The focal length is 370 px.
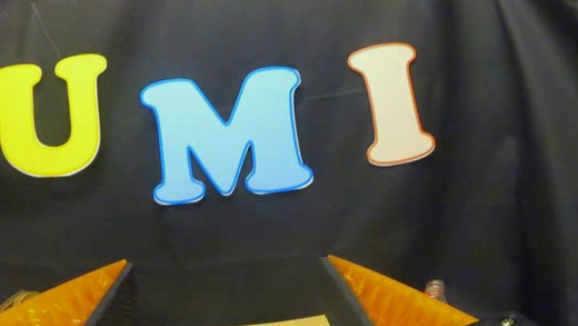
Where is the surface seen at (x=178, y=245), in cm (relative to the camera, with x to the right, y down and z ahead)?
(-23.6, 21.4, 75.2)

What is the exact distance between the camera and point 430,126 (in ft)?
2.70

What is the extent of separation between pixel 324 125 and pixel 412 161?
0.793 feet

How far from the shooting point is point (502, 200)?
2.590 ft

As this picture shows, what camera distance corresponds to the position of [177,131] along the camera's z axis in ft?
2.42

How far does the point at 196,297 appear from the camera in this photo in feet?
2.51

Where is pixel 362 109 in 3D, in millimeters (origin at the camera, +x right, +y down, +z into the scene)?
(171, -132, 798)

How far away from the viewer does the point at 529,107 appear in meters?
0.75

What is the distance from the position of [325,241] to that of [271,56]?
489 mm

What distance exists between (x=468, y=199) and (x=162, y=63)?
0.82 meters

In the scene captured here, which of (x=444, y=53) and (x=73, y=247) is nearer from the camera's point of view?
(x=73, y=247)

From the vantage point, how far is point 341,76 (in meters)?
0.79

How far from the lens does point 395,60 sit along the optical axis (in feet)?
2.63

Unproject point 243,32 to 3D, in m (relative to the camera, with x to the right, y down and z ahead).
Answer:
(-0.095, -0.331, 0.752)

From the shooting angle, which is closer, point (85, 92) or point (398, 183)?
point (85, 92)

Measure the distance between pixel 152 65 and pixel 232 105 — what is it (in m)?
0.21

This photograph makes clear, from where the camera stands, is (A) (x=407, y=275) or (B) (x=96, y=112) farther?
(A) (x=407, y=275)

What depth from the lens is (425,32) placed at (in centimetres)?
81.5

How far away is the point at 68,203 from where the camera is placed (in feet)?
2.28

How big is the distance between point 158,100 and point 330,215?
478 mm

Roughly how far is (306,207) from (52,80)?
26.40 inches
